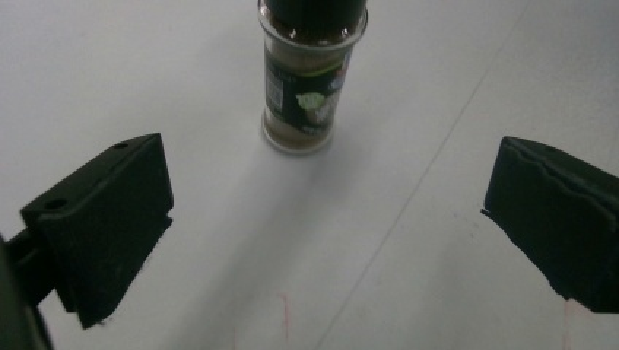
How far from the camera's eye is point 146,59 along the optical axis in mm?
203

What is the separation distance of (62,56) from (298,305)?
208mm

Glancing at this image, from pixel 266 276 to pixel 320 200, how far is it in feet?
0.154

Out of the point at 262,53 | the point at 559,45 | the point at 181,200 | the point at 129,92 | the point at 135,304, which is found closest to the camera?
the point at 135,304

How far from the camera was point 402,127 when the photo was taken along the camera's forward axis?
0.196m

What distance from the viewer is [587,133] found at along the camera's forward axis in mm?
210

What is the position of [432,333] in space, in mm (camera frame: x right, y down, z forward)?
(55, 71, 141)

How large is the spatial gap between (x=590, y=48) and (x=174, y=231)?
13.26 inches

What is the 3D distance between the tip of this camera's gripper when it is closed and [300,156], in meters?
0.072

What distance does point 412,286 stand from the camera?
0.150 m

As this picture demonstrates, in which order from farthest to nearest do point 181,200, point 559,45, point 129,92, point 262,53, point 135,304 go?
point 559,45
point 262,53
point 129,92
point 181,200
point 135,304

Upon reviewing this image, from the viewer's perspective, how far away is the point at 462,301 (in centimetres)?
14.9

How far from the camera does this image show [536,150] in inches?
2.93

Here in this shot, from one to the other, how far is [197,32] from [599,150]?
27.8 cm

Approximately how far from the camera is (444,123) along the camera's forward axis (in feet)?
0.661

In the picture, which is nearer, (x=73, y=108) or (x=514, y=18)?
(x=73, y=108)

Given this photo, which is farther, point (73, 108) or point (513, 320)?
point (73, 108)

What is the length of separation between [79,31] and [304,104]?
17.7 centimetres

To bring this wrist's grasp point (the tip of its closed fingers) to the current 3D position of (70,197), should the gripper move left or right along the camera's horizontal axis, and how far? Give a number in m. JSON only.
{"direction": "left", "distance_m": 0.048}

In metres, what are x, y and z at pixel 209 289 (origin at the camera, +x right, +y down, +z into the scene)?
(-0.045, 0.051, 0.141)

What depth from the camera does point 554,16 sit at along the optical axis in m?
0.274

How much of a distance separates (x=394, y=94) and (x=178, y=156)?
0.140 meters

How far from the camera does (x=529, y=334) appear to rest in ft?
0.474

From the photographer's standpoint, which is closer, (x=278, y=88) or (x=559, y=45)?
(x=278, y=88)

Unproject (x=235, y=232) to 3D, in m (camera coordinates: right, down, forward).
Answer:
(-0.036, 0.028, 0.154)

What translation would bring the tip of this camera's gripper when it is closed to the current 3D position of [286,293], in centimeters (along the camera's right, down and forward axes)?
(-1.5, 5.8, 3.5)

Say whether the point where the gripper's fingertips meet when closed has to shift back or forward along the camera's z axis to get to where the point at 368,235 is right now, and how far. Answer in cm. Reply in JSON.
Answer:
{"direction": "forward", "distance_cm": 5.2}
